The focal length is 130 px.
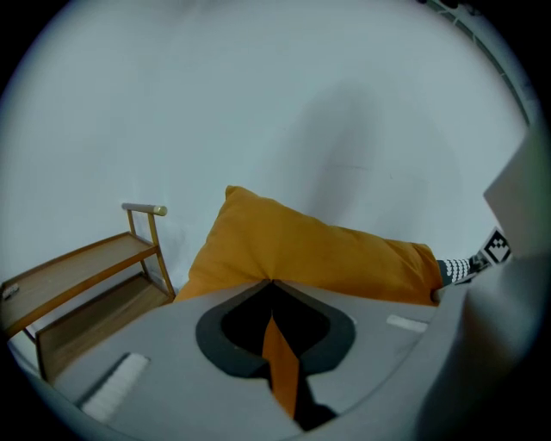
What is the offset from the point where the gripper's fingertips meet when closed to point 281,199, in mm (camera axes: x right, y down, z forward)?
(18, -121, 308)

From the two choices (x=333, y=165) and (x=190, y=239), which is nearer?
(x=333, y=165)

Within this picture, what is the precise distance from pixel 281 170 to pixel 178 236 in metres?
0.555

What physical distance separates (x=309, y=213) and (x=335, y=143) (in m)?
0.234

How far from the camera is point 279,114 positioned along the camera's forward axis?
0.349 m

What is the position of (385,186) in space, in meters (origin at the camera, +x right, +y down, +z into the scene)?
(0.362, -0.110, 0.341)

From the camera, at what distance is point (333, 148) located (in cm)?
34.8

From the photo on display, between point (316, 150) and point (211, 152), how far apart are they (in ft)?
1.205

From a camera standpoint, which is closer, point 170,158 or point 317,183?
point 317,183

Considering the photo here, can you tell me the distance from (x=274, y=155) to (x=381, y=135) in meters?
0.361

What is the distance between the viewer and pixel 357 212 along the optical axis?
1.244 ft

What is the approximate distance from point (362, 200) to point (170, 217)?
0.799m

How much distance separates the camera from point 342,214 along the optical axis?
0.391m

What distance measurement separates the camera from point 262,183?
41.8cm

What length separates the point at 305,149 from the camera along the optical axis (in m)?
0.365

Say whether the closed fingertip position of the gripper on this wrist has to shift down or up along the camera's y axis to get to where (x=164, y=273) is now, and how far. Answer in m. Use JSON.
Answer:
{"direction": "down", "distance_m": 0.139}

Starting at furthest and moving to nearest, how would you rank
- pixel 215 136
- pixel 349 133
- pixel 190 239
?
1. pixel 190 239
2. pixel 215 136
3. pixel 349 133

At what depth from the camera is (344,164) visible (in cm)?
35.3

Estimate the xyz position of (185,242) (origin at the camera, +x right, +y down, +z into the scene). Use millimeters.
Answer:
(-421, 107, 548)

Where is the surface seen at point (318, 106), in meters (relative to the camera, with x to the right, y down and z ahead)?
(0.138, -0.357, 0.319)

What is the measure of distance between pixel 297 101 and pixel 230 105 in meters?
0.235

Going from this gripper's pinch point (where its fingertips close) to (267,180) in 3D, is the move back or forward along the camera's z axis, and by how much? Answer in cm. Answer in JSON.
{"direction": "forward", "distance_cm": 30.2}

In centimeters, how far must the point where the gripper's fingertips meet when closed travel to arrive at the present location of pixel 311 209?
32.9

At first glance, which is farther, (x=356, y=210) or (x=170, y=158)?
(x=170, y=158)

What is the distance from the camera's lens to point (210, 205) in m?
0.478

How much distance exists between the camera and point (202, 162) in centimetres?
43.8

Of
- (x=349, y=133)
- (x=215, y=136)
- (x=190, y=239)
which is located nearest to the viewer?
(x=349, y=133)
